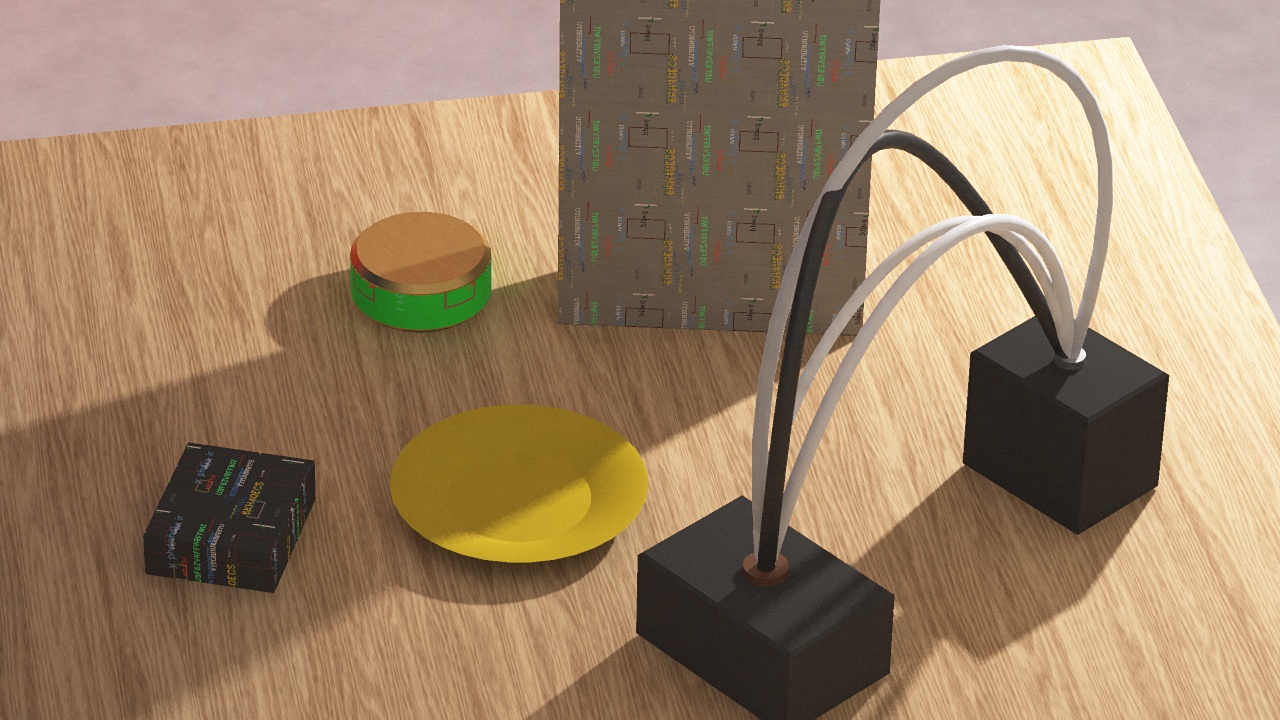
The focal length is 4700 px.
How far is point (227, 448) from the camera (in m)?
2.673
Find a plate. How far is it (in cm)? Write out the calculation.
Pixel: (519, 483)
Edges: (390, 483), (647, 483)
Span in pixels = 647 - 390 = 257 px
Actual span ≈ 14.6 cm
Depth = focal length × actual span / span in pixels = 4700 × 14.6 / 257 = 267.0 cm
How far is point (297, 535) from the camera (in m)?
2.650
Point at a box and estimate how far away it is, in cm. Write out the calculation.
Pixel: (230, 517)
Edges: (157, 506), (302, 528)
Span in pixels = √((302 - 157)² + (528 - 506)²) = 147 px
Actual span ≈ 8.2 cm
Depth = focal length × actual span / span in pixels = 4700 × 8.2 / 147 = 262.2 cm
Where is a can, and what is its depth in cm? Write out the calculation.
Pixel: (420, 271)
Edges: (351, 272), (490, 272)
Span in pixels = 490 - 351 = 139 px
Actual span ≈ 8.3 cm
Depth = focal length × actual span / span in pixels = 4700 × 8.3 / 139 = 280.6 cm
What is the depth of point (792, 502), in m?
2.506
